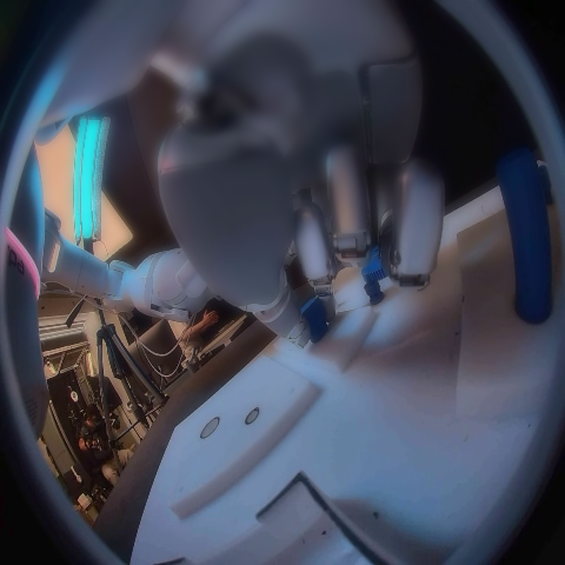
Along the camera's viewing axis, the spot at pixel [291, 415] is 7.9 centimetres out.
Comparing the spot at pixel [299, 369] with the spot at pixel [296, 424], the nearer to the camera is the spot at pixel [296, 424].
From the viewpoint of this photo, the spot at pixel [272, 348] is 19.6 centimetres away.
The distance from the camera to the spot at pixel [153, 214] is 169.0 centimetres.
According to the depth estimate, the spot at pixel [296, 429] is 7.3 centimetres from the camera.
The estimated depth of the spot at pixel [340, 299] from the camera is 19.5 centimetres.
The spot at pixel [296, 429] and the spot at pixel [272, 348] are 12.6 centimetres apart.
